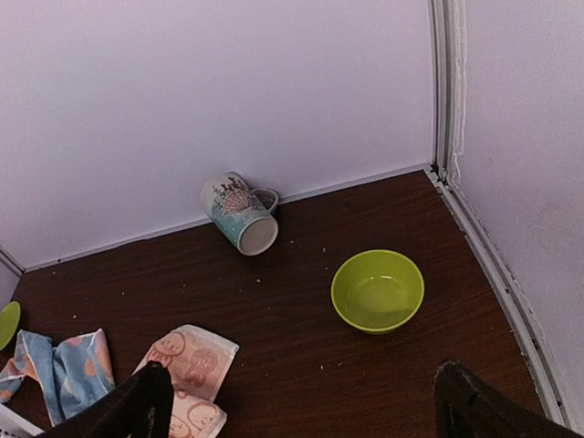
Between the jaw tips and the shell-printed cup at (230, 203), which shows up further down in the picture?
The jaw tips
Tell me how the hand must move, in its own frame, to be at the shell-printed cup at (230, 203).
Left: 108 millimetres; down: 87 millimetres; forward: 392 millimetres
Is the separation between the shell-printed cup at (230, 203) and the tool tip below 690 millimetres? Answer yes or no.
Yes
